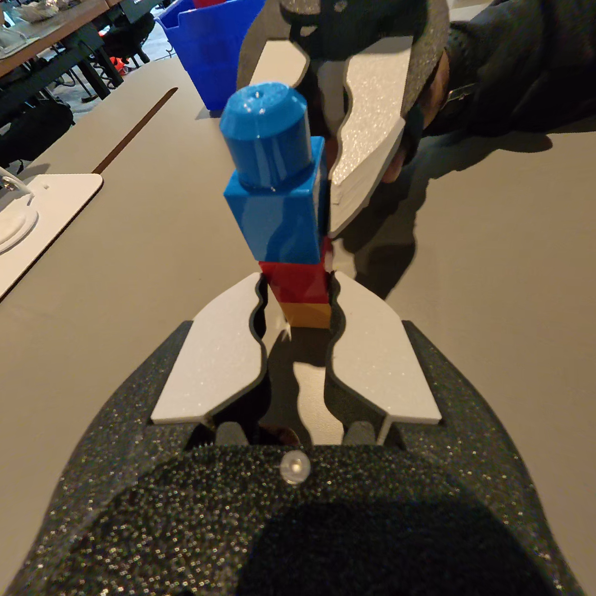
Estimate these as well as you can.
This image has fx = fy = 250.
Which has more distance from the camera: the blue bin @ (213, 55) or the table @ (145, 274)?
The blue bin.
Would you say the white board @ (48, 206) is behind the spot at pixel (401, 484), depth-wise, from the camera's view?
Yes.
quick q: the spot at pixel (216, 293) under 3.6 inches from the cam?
No.
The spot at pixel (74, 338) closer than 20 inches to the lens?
Yes.
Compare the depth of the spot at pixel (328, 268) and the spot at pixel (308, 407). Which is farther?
The spot at pixel (308, 407).
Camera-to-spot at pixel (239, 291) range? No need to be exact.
4 inches.
